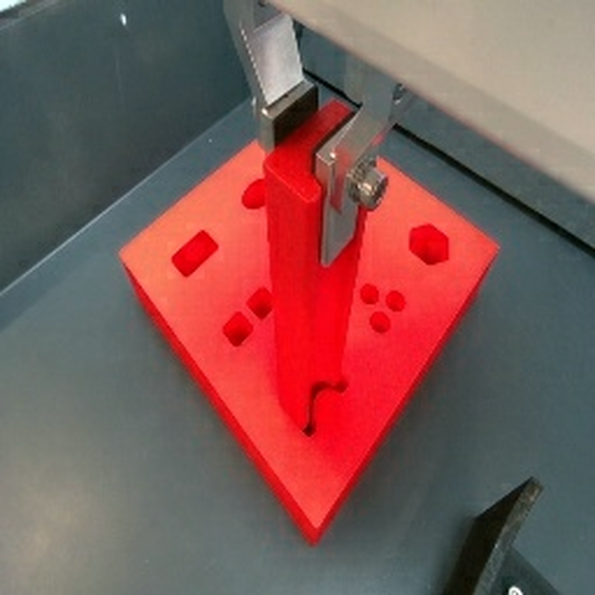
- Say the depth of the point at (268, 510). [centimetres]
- Estimated at 25.6 centimetres.
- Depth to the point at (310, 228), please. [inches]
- The point at (310, 228) sits about 5.0 inches away.
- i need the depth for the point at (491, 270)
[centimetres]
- Roughly 35.0 centimetres from the viewpoint.
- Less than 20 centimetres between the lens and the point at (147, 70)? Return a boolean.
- false
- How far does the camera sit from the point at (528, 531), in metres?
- Estimated at 0.247 metres.
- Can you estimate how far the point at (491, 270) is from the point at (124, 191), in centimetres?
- Looks like 39.3 centimetres.
